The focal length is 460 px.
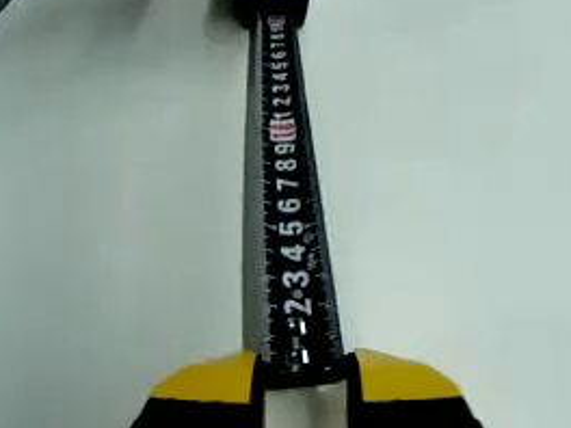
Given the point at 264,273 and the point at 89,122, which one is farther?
the point at 89,122

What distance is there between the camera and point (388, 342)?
15.0 centimetres

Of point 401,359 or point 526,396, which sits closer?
point 401,359

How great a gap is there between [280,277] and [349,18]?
202 millimetres

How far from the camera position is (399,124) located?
0.702 ft

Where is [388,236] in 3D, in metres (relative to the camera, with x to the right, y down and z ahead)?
(0.040, 0.009, 0.176)

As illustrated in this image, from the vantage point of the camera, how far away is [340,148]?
8.05 inches

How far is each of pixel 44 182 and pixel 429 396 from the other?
0.592 ft

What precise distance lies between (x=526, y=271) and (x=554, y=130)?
96 mm

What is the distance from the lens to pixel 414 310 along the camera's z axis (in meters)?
0.16

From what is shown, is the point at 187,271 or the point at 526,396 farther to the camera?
the point at 187,271

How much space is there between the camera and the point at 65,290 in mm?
159

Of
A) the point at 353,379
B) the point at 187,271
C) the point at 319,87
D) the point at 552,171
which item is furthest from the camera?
the point at 319,87

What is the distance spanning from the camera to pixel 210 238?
175mm

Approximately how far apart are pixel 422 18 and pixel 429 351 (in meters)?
0.23

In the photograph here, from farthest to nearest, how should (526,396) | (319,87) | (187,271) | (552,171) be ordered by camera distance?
1. (319,87)
2. (552,171)
3. (187,271)
4. (526,396)

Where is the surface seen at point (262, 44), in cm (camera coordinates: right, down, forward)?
(-1.3, -8.9, 22.9)

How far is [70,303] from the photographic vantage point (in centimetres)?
15.6

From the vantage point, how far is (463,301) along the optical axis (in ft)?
0.52

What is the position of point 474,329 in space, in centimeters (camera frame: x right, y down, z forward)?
(6.6, 4.3, 15.1)

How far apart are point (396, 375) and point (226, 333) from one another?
71 mm

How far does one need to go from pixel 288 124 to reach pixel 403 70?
0.09 m

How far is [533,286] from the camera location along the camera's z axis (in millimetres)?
160
